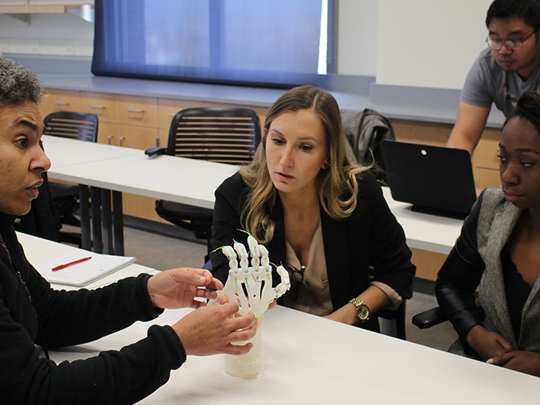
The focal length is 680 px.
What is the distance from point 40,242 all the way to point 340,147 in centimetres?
99

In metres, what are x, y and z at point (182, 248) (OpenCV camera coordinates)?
(-0.56, 0.30, 4.34)

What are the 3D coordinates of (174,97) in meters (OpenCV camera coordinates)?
(-0.64, -0.71, 4.54)

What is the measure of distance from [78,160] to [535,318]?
236 centimetres

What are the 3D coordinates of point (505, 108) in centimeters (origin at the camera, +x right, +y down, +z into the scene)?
(98, -39, 285)

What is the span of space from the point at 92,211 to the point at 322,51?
2339mm

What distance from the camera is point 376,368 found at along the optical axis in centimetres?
139

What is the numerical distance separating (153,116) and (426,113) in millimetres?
1935

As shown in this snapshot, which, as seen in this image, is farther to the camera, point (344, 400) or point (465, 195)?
point (465, 195)

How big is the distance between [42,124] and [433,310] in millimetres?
1163

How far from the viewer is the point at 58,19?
6143 millimetres

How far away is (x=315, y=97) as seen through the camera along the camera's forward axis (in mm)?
1858

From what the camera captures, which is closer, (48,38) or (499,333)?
(499,333)

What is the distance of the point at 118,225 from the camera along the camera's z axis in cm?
332

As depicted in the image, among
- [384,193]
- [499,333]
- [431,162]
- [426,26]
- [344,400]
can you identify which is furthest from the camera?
[426,26]

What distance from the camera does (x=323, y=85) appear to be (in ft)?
16.1

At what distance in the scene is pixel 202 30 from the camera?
5.24m

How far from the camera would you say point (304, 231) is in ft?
6.29

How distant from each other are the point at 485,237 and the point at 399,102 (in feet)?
7.91

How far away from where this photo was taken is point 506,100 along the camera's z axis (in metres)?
2.81

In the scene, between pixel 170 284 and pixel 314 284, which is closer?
pixel 170 284

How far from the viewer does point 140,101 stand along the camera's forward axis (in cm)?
471

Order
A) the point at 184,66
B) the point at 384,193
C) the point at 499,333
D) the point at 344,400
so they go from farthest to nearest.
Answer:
the point at 184,66, the point at 384,193, the point at 499,333, the point at 344,400
